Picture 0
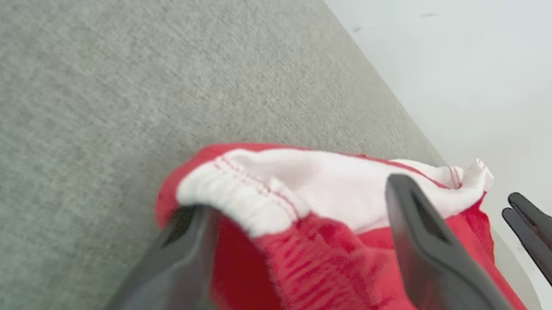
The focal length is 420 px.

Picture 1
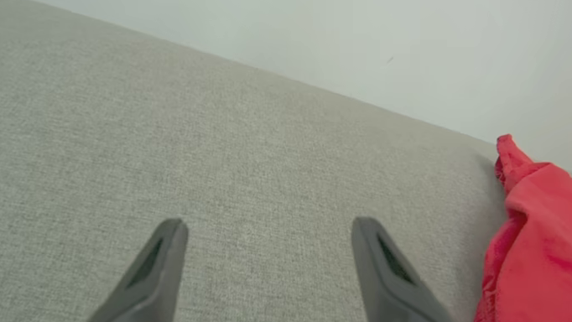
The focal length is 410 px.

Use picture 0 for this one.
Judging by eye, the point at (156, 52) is one hundred ten millimetres from the camera.
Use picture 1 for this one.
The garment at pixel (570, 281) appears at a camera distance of two hundred twenty-six millimetres.
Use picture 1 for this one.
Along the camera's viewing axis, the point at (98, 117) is two hundred fifty millimetres out.
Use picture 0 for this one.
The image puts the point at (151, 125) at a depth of one hundred four millimetres.
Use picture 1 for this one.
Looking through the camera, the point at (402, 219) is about two hundred seventy-five millimetres away.
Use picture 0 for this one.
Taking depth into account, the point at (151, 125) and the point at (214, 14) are forty-seven millimetres apart.
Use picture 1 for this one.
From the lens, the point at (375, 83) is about six hundred eighty-six millimetres away.
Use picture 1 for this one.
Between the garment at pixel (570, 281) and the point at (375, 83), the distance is five hundred millimetres.
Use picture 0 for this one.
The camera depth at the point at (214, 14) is one hundred thirty millimetres.
